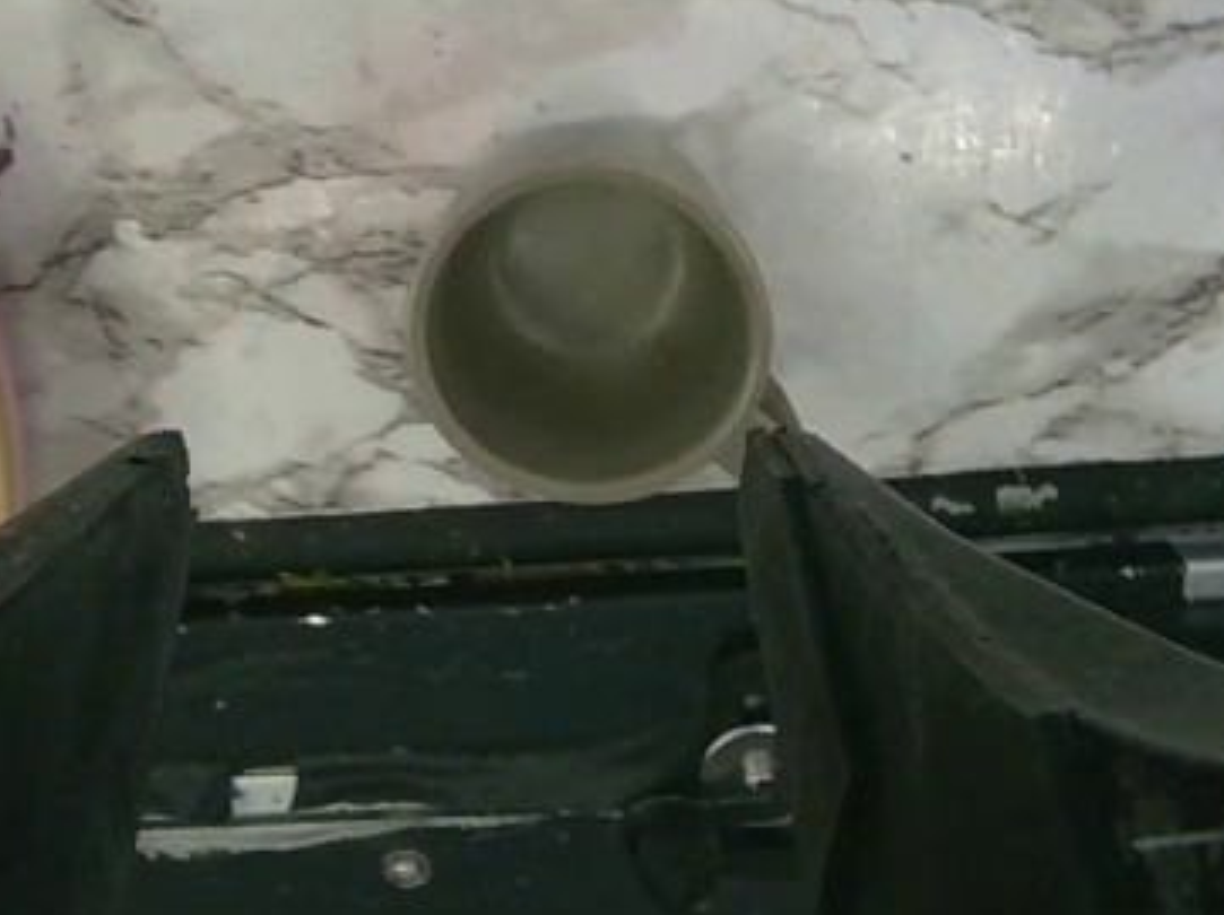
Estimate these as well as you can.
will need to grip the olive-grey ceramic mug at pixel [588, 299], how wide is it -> about 66 mm
